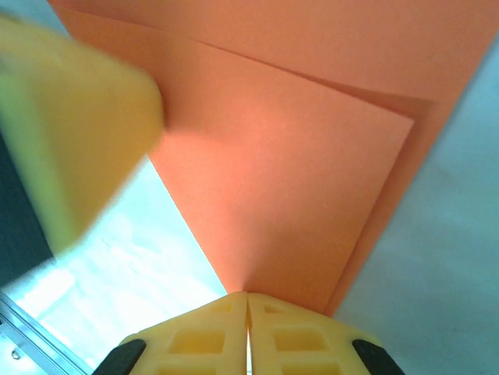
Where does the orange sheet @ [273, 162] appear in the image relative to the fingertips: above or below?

Above.

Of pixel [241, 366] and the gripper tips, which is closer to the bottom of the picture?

Pixel [241, 366].

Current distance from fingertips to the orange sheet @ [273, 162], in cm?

Roughly 4.9cm.

